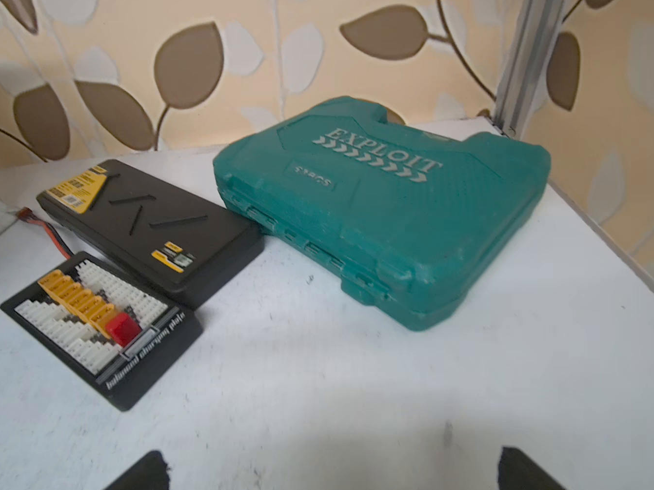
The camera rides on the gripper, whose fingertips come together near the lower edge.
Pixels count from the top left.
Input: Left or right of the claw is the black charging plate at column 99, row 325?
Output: Left.
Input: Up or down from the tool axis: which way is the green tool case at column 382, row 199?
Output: Up.
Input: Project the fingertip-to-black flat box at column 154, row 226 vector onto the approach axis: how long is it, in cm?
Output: Roughly 20.6cm.
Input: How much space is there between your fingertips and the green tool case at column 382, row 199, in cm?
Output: Roughly 17.6cm.
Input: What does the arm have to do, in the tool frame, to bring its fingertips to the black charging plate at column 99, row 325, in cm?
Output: Left by 14.8cm, then down by 2.9cm, then forward by 11.4cm.
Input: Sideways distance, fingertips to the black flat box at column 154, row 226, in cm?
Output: Left by 15.0cm.
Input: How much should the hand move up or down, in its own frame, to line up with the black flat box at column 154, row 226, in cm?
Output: Up by 0.4cm.
